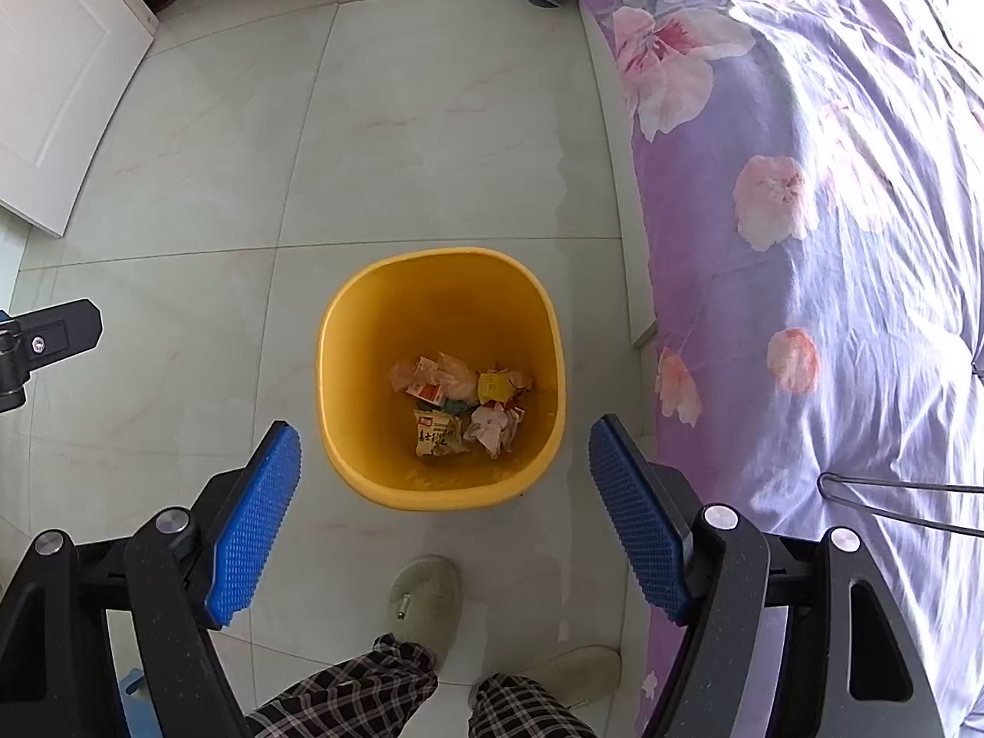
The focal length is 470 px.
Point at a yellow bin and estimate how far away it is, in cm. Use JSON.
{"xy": [477, 304], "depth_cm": 52.5}
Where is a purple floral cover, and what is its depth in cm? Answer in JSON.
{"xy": [792, 69], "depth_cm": 29.5}
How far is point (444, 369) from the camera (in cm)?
55.7
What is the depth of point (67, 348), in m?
0.12
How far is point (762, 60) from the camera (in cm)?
30.7
